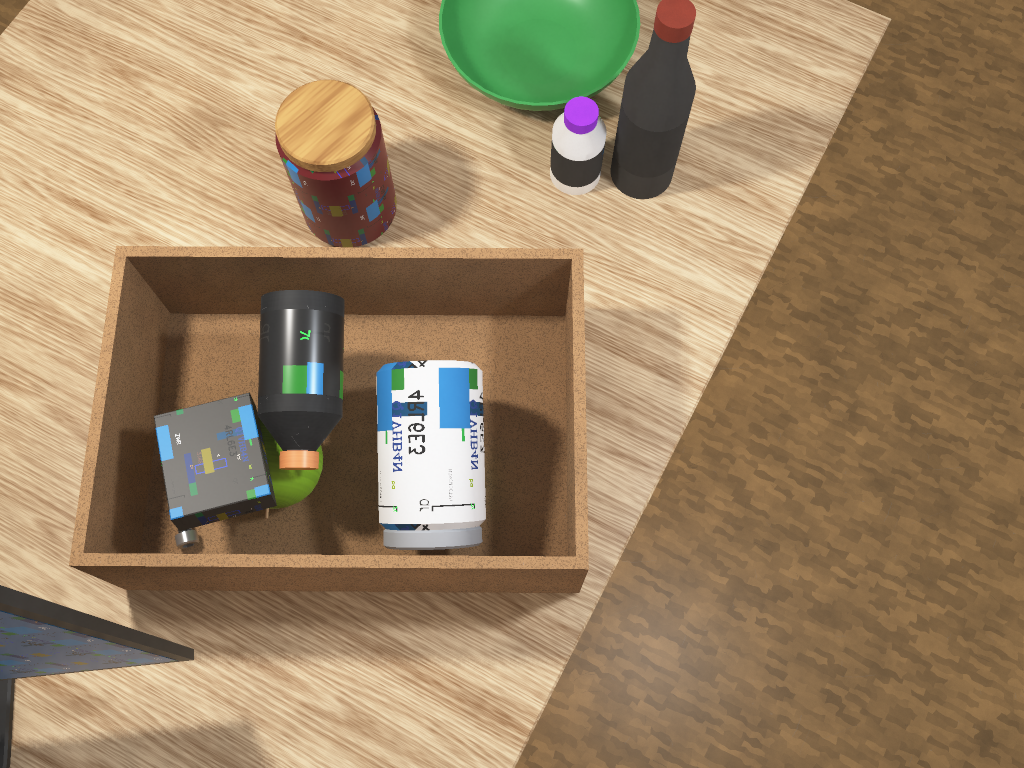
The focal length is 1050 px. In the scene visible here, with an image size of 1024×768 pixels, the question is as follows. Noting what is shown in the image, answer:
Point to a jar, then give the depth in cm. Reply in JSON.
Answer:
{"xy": [431, 454], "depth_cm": 79.6}

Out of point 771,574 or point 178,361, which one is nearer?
point 178,361

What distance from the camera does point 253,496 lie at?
783 mm

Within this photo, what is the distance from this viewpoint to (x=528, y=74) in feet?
3.427

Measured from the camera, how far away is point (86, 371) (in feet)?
3.099

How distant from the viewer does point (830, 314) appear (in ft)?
5.697

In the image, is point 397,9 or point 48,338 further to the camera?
point 397,9

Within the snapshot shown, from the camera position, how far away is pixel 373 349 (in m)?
0.948

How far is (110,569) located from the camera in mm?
781

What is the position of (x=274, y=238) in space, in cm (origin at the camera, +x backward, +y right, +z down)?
(-98.9, -22.4, -13.7)

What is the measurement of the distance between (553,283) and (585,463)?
17.9 centimetres

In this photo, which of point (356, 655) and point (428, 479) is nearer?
point (428, 479)

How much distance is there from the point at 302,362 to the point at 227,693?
282mm

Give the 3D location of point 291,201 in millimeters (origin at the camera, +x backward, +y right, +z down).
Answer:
(-1002, -211, -174)

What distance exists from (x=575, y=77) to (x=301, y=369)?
17.44 inches

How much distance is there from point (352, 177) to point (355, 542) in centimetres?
30.7

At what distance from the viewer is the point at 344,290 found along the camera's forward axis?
2.983ft

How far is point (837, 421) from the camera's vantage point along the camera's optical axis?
1674mm
